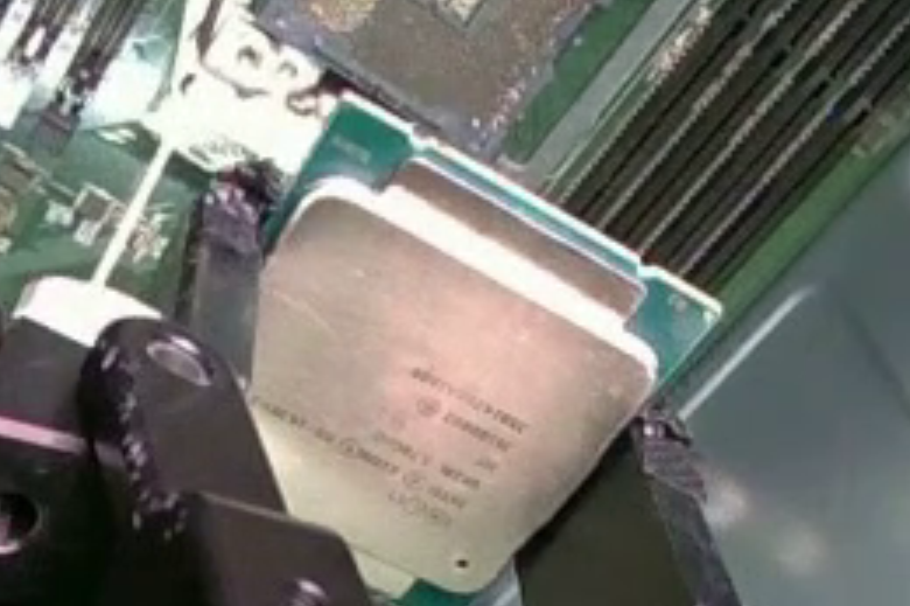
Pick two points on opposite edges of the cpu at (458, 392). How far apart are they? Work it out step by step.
Physical span ≈ 4.2 cm
Endpoints: (259, 270), (587, 471)
Span in pixels = √((587 − 259)² + (471 − 270)²) = 385 px
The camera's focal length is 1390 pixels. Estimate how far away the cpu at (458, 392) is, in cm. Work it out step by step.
Depth = focal length × physical span ÷ span in pixels = 1390 × 4.2 ÷ 385 = 15.2 cm
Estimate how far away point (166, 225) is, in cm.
27.6
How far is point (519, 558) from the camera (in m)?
0.159
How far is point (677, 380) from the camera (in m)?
0.297
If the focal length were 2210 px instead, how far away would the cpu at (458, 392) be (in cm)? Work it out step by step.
Depth = focal length × physical span ÷ span in pixels = 2210 × 4.2 ÷ 385 = 24.1 cm
